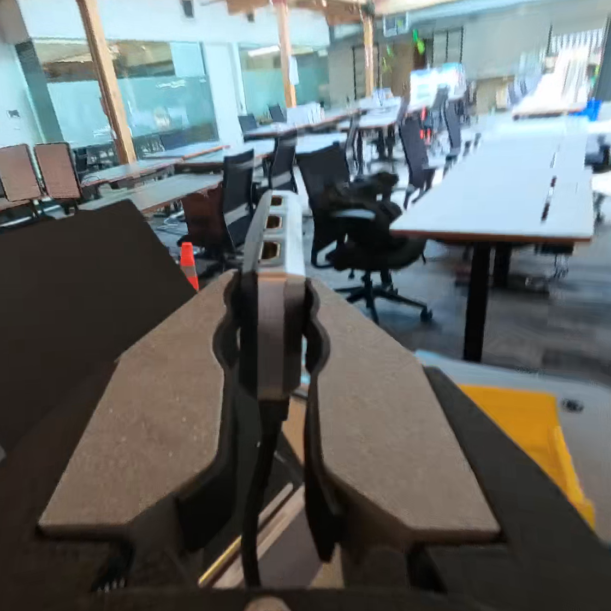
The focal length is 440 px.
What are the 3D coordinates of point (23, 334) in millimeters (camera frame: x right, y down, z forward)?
(-299, 29, 440)

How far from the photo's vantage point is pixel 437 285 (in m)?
3.193

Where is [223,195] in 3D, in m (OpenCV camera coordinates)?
(-0.563, -0.743, 2.933)

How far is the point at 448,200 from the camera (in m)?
2.340

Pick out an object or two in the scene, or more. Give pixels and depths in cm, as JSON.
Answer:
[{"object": "thin black lead", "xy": [253, 493], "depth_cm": 16.4}, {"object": "switch", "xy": [273, 255], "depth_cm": 13.4}]

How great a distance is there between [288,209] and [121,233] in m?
0.481

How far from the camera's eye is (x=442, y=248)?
3798 millimetres

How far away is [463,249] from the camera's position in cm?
373.5

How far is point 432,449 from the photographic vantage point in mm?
77

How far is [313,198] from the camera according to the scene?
243.3 cm

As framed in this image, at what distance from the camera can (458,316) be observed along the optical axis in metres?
2.761

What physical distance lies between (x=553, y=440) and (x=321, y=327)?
2.393ft

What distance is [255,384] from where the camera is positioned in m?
0.128
